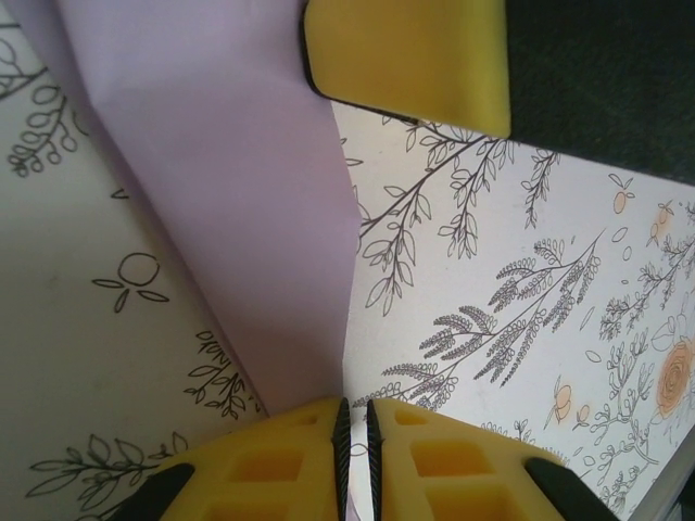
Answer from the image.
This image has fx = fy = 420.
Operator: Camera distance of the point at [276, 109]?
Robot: 76 millimetres
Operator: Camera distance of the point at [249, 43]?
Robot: 71 millimetres
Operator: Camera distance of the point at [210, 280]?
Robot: 74 millimetres
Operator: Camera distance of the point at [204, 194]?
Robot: 72 millimetres
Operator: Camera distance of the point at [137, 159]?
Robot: 65 millimetres
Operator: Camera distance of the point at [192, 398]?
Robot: 76 millimetres
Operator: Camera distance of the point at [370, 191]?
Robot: 91 millimetres
